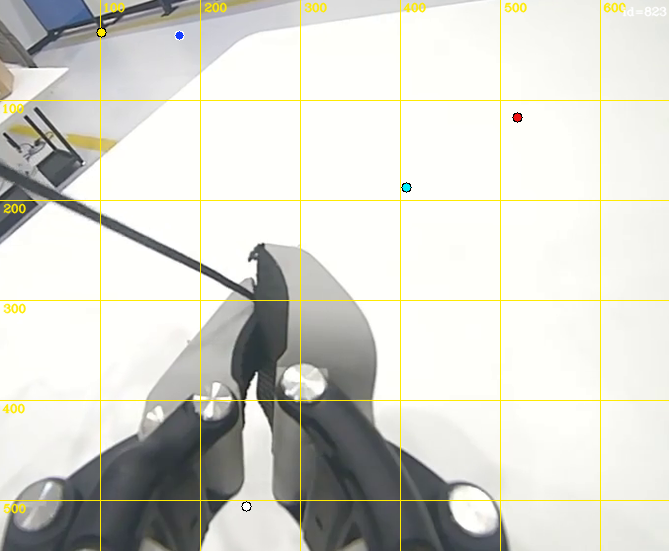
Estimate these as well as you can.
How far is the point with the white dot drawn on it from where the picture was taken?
7.4 inches
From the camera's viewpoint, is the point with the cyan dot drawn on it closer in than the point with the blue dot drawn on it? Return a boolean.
True
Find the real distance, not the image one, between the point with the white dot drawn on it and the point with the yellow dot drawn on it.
181.3 inches
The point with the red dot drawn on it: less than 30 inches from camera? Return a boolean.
True
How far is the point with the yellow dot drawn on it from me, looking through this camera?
144.7 inches
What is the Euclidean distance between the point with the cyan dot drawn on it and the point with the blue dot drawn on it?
122.4 inches
